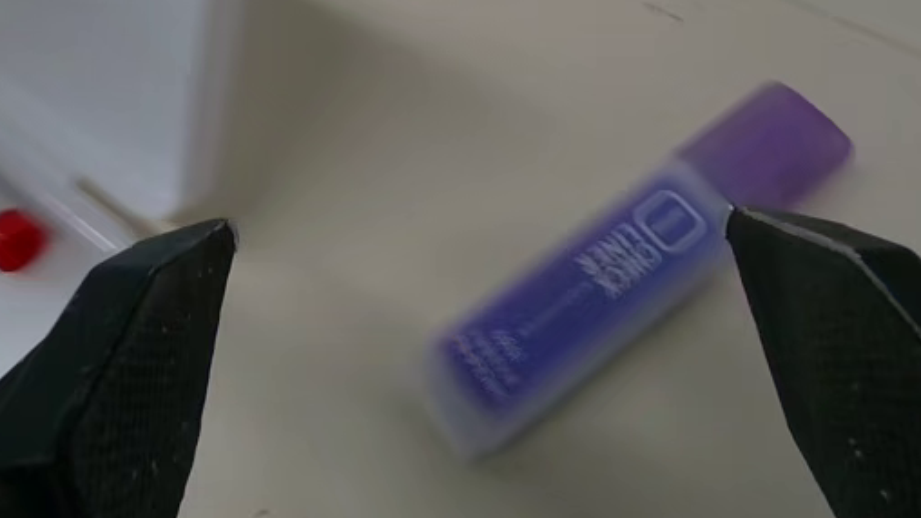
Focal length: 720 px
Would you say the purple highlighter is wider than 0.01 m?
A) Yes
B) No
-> A) Yes
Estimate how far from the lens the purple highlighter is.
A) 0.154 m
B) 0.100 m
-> A) 0.154 m
